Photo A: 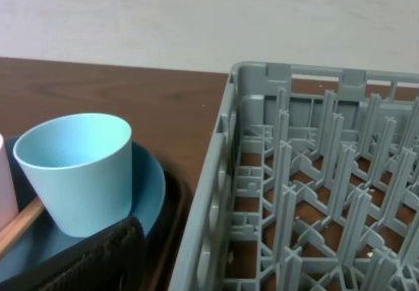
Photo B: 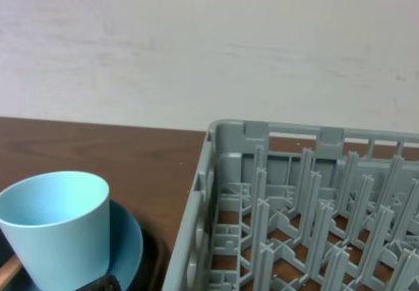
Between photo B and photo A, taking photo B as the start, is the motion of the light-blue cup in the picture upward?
yes

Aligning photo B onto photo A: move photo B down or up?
up

